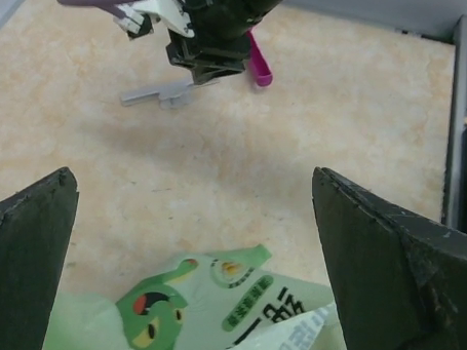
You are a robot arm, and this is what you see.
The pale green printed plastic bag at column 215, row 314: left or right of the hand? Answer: Looks like right.
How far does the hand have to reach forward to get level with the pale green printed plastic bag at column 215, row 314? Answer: 10 millimeters from the fingertips.
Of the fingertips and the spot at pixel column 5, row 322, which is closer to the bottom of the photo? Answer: The spot at pixel column 5, row 322 is nearer the bottom of the photo than the fingertips.
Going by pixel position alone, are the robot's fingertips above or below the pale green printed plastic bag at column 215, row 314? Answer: In the photo, the robot's fingertips are above the pale green printed plastic bag at column 215, row 314.
